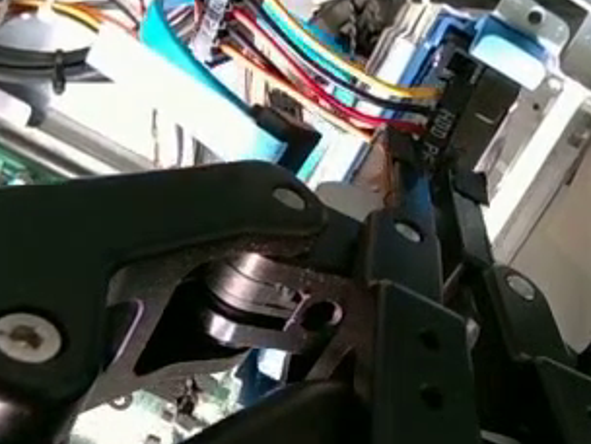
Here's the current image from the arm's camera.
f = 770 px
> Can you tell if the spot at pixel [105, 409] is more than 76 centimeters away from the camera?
No
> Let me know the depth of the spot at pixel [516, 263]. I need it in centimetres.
It's 33.6 centimeters away.
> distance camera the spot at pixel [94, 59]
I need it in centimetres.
I'd say 12.9 centimeters.
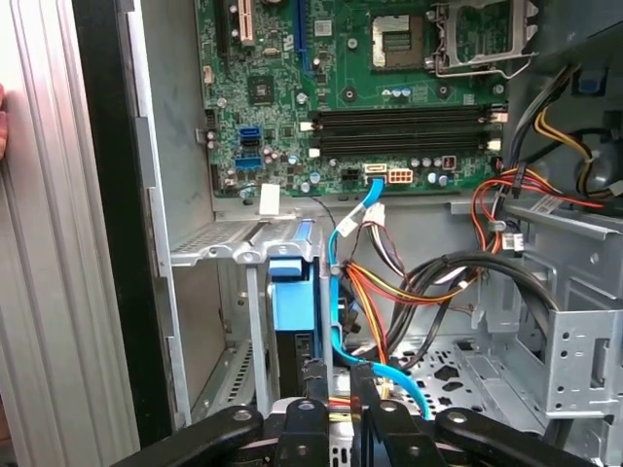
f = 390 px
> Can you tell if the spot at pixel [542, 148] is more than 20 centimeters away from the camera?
Yes
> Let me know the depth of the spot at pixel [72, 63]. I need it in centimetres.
It's 33.6 centimeters away.
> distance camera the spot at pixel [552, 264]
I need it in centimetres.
I'd say 25.5 centimeters.
